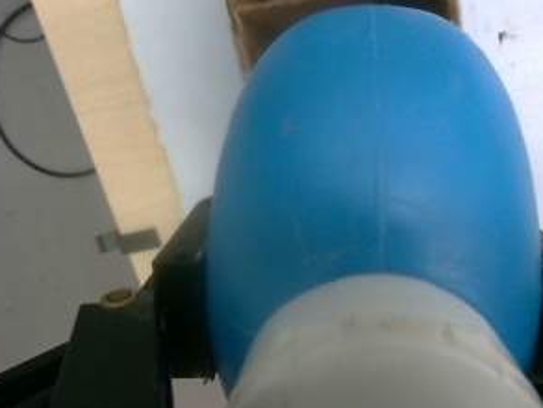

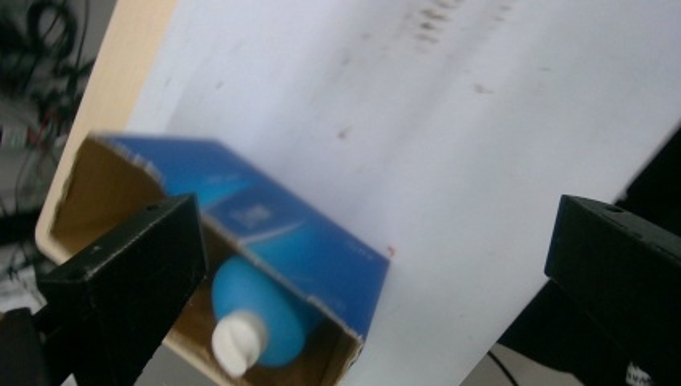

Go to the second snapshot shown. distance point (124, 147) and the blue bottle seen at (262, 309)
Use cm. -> Close to 16.0 cm.
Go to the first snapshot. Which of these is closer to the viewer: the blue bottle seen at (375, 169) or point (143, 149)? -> It looks like the blue bottle seen at (375, 169) is nearer.
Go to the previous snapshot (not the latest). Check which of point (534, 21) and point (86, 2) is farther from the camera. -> It would be point (86, 2).
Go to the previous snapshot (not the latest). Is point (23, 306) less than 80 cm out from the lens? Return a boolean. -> False
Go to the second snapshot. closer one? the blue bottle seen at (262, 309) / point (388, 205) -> That's the blue bottle seen at (262, 309).
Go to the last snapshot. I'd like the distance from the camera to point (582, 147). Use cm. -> Roughly 32.6 cm.
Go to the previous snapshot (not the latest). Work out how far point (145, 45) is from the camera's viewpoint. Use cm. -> Estimated at 36.4 cm.
